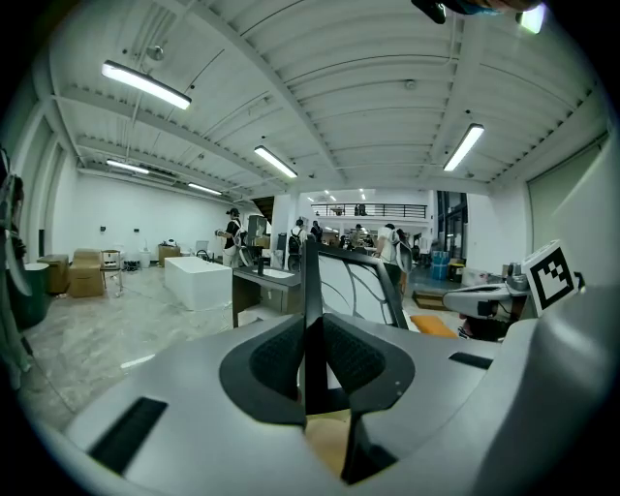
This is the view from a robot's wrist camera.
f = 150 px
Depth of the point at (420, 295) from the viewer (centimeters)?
About 270.9 centimeters.
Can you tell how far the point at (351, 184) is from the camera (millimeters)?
Its depth is about 3705 millimeters.
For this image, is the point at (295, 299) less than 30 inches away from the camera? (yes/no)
no
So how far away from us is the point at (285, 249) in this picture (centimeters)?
About 467.4 centimeters from the camera.
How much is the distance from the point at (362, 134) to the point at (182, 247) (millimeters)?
About 5745 millimeters.
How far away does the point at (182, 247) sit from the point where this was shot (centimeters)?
393.1 centimeters, roughly.
